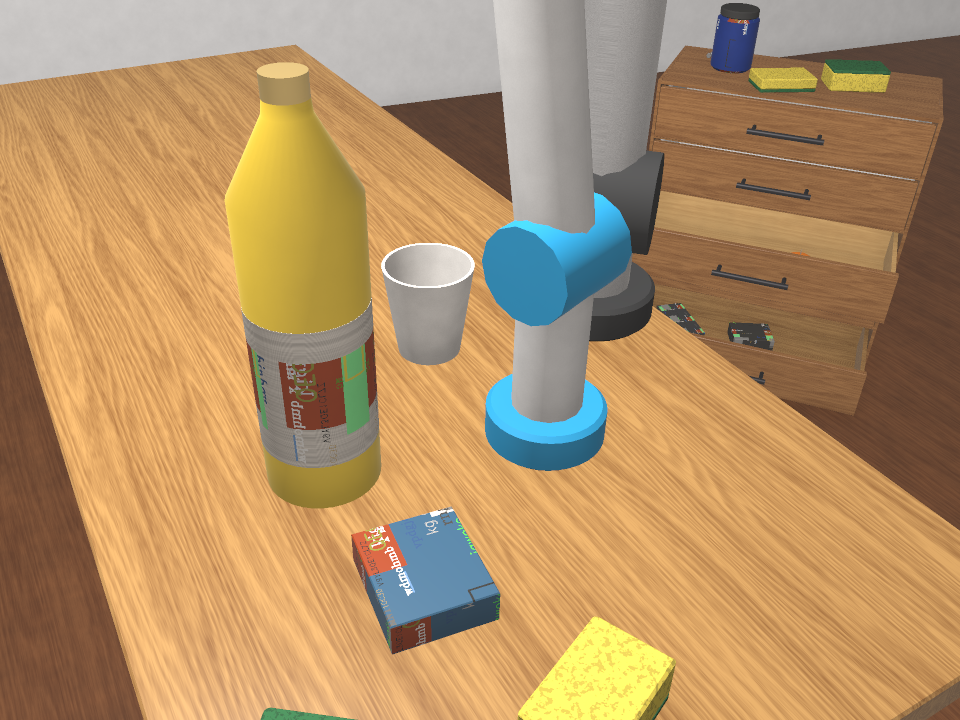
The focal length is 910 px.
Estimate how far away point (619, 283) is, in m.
0.865
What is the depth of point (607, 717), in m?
0.499
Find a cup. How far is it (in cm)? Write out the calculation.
Location: (428, 308)
Edge pixels: (428, 243), (428, 364)
Apparent span = 364 - 243 = 121 px
Actual span ≈ 11.1 cm
Distance from the camera = focal length · actual span / apparent span = 910 · 11.1 / 121 = 83.5 cm
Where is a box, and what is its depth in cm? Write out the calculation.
Location: (424, 579)
Edge pixels: (368, 595), (480, 558)
Apparent span = √((480 - 368)² + (595 - 558)²) = 118 px
Actual span ≈ 7.7 cm
Distance from the camera = focal length · actual span / apparent span = 910 · 7.7 / 118 = 59.4 cm
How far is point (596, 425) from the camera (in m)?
0.712
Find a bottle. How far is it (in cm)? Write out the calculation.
Location: (305, 298)
Edge pixels: (239, 295), (369, 275)
Apparent span = √((369 - 239)² + (295 - 275)²) = 132 px
Actual span ≈ 8.5 cm
Distance from the camera = focal length · actual span / apparent span = 910 · 8.5 / 132 = 58.6 cm
